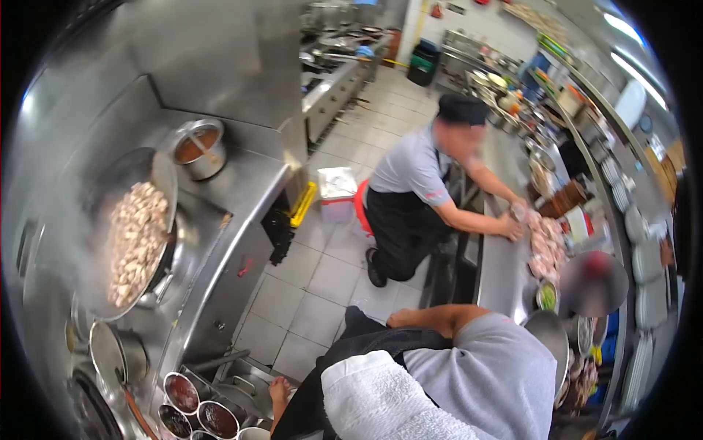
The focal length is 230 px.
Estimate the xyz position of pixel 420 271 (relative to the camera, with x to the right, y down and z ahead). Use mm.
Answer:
(545, 359, 1588)

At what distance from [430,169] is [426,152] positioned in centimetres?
6.7

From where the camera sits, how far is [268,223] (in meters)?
1.46

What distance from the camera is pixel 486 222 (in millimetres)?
799

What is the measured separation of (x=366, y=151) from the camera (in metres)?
2.17

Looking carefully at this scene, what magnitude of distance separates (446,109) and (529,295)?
2.795 feet

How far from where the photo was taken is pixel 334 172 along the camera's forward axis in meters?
1.50

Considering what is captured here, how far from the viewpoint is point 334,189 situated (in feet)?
4.84

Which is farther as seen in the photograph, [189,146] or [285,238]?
[285,238]

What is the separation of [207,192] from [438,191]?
3.349 feet

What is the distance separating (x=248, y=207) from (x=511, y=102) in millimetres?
2084

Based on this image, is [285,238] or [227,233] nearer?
[227,233]

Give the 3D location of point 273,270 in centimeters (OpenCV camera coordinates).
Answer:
(-52.7, 34.2, 153.5)

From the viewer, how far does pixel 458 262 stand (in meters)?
1.10

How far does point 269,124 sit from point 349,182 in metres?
0.75

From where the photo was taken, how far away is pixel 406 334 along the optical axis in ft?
1.02

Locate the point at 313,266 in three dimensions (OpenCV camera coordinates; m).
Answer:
(-0.241, 0.314, 1.606)

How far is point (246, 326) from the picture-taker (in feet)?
4.54

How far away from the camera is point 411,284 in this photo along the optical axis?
1.60 metres

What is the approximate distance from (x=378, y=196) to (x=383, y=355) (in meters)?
0.95
